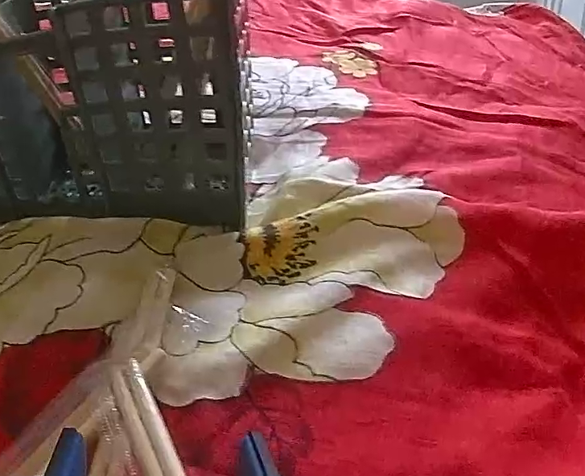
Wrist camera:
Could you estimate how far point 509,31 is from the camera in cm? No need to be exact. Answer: 45 centimeters.
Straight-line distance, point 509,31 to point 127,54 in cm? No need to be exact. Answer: 44 centimeters.
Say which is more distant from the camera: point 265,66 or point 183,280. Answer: Point 265,66.
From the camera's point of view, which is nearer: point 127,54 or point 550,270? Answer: Point 127,54.
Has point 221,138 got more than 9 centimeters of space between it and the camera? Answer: Yes.
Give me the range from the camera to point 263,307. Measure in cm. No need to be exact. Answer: 18 centimeters.
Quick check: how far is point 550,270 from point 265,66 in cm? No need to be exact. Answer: 23 centimeters.
